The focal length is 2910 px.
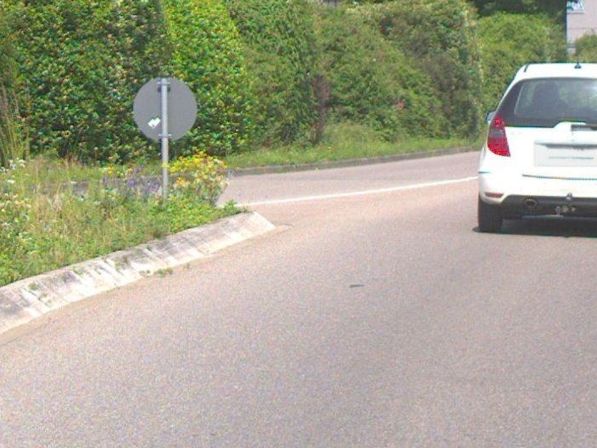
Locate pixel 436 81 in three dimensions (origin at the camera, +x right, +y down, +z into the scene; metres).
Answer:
(3.03, -3.14, 64.44)

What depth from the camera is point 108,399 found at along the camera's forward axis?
1317cm

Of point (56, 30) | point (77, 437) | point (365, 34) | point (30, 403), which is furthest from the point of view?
point (365, 34)

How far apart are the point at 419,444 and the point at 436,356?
134 inches

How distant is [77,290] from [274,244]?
5.38 meters

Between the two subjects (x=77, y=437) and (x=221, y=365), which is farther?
(x=221, y=365)

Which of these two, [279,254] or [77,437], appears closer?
[77,437]

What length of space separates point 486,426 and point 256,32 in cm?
3669

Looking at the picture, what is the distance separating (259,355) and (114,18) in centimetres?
2716

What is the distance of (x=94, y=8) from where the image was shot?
41.6 m

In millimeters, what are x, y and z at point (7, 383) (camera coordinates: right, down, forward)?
(-1371, 744, 13676)

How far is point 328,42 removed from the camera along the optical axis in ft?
176

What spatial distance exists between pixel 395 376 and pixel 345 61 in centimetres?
4088

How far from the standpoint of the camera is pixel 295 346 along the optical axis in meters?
15.5

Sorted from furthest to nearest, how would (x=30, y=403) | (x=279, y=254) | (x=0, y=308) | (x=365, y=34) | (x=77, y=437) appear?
(x=365, y=34) → (x=279, y=254) → (x=0, y=308) → (x=30, y=403) → (x=77, y=437)

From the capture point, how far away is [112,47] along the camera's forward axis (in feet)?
137

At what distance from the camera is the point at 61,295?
17797mm

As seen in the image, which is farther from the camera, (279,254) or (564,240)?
(564,240)

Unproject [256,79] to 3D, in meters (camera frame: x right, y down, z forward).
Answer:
(-0.69, -2.40, 48.40)

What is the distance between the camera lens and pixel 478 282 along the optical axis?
1984 cm

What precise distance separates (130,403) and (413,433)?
59.0 inches

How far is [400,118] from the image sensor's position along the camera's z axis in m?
60.1

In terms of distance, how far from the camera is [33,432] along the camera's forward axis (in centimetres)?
1199
